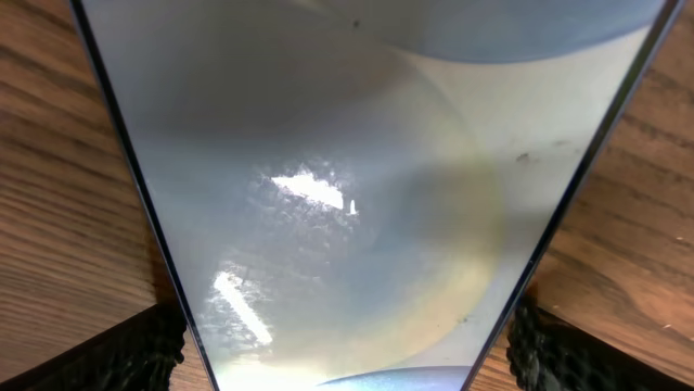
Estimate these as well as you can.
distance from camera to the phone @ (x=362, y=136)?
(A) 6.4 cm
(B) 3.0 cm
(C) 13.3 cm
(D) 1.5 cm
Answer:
A
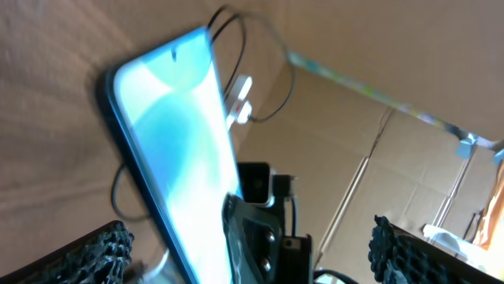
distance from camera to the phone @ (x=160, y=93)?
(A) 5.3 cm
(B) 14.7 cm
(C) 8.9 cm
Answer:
C
